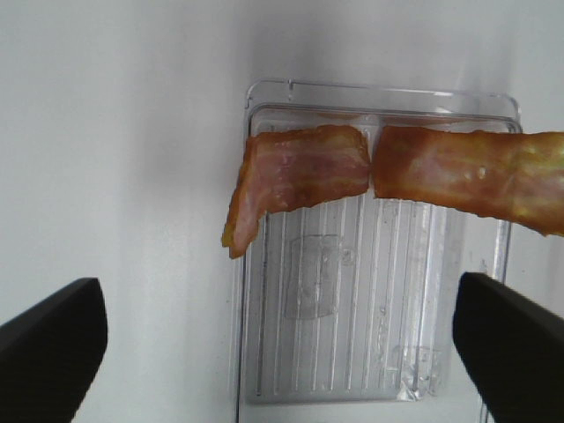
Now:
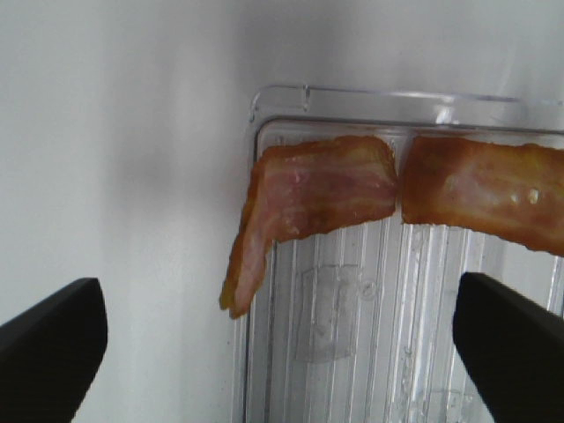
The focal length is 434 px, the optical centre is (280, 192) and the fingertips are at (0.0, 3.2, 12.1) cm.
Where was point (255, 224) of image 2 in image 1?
[249, 186]
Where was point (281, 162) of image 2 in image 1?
[272, 146]
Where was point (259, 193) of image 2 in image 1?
[252, 160]
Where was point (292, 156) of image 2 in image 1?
[281, 141]
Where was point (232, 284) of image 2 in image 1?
[231, 226]
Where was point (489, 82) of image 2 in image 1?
[447, 78]
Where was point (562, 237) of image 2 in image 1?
[503, 203]
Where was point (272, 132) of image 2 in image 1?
[265, 122]
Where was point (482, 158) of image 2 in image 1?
[441, 144]
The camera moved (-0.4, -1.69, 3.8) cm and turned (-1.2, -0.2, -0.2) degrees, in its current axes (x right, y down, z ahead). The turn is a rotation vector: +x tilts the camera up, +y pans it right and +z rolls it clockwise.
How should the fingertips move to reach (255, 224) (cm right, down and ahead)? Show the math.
In image 1: (249, 186)
Lens distortion: small
Without the rotation = (249, 186) rotated by (1.2, 0.2, 0.2) degrees = (251, 177)
Shift in y = 177 − 224 = -47 px
Pixels from centre = 177 − 192 = -15 px
Depth = (focal length × move down − pixels from centre × move ahead) / shift = (434 × (-1.69) − (-15) × 3.8) / (-47) = (-733.46 − (-57)) / (-47) = -676.46 / (-47) = 14.4 cm
Right of the camera = (x − centre x) × depth / focal length = (255 − 280) × 14.4 / 434 = -0.8 cm
Down from the camera = (y − centre y) × depth / focal length = (224 − 192) × 14.4 / 434 = 1.1 cm
From the fingertips = (right, down, depth) − fingertips = (-0.8, 1.1, 14.4) − (0.0, 3.2, 12.1) = (-0.8, -2.1, 2.3) cm
Between the fingers? no
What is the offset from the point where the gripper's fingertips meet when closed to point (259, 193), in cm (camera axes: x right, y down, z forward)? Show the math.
In image 1: (252, 160)
Lens distortion: small
Without the rotation = (252, 160) rotated by (1.2, 0.2, 0.2) degrees = (254, 151)
Shift in y = 151 − 193 = -42 px
Pixels from centre = 151 − 192 = -41 px
Depth = (focal length × move down − pixels from centre × move ahead) / shift = (434 × (-1.69) − (-41) × 3.8) / (-42) = (-733.46 − (-155.8)) / (-42) = -577.66 / (-42) = 13.8 cm
Right of the camera = (x − centre x) × depth / focal length = (259 − 280) × 13.8 / 434 = -0.7 cm
Down from the camera = (y − centre y) × depth / focal length = (193 − 192) × 13.8 / 434 = 0.0 cm
From the fingertips = (right, down, depth) − fingertips = (-0.7, 0.0, 13.8) − (0.0, 3.2, 12.1) = (-0.7, -3.2, 1.7) cm
Between the fingers? no
